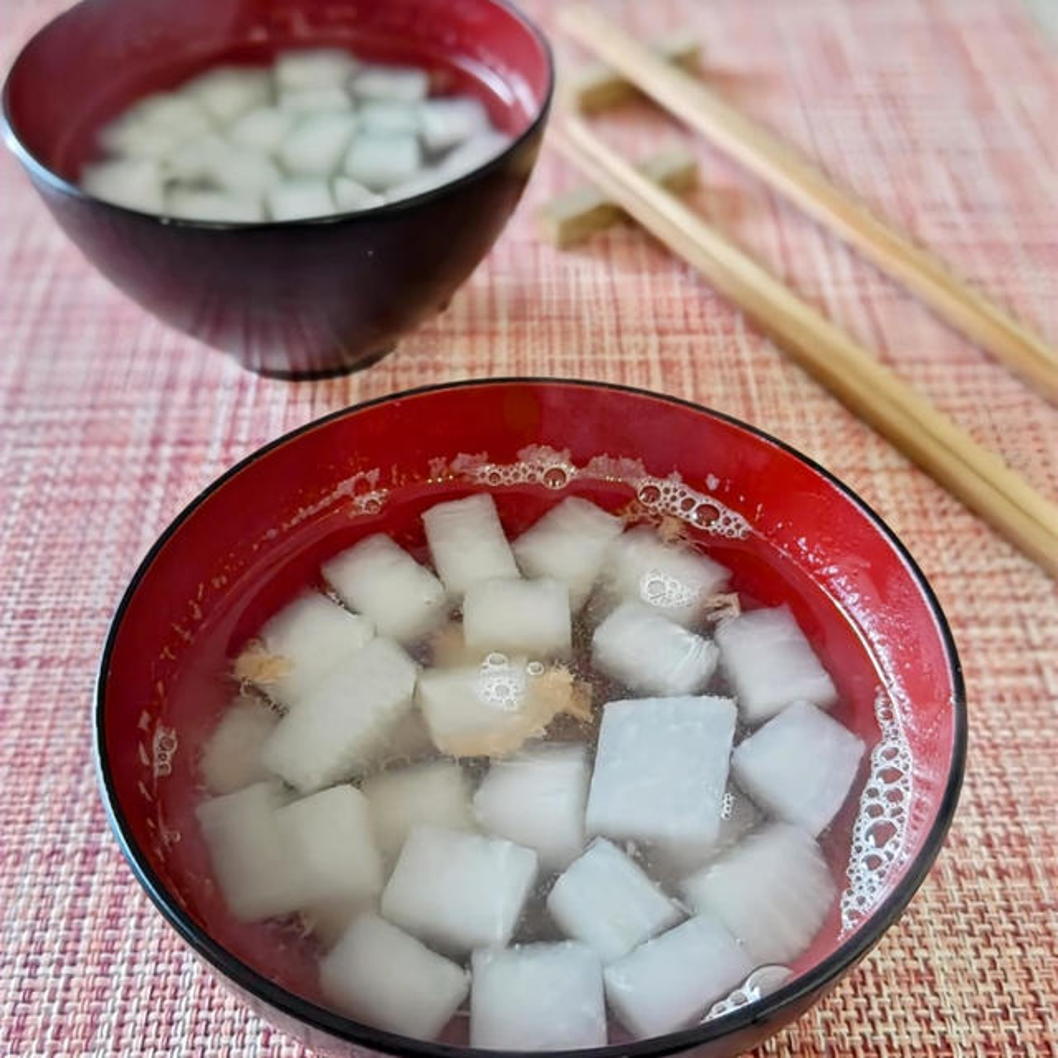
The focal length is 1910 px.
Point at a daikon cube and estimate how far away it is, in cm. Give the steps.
Location: (767, 891)
Opposite edges: (681, 891), (837, 891)
Apparent size = 837 - 681 = 156 px
Actual size ≈ 2.3 cm
Depth = focal length · actual size / apparent size = 1910 · 2.3 / 156 = 28.2 cm
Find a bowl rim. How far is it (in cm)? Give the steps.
Location: (615, 1050)
Opposite edges: (100, 786), (959, 792)
Apparent size = √((959 - 100)² + (792 - 786)²) = 859 px
Actual size ≈ 10.9 cm
Depth = focal length · actual size / apparent size = 1910 · 10.9 / 859 = 24.2 cm
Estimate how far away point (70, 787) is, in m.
0.319
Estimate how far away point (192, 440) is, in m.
0.382
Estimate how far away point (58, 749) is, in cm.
32.4
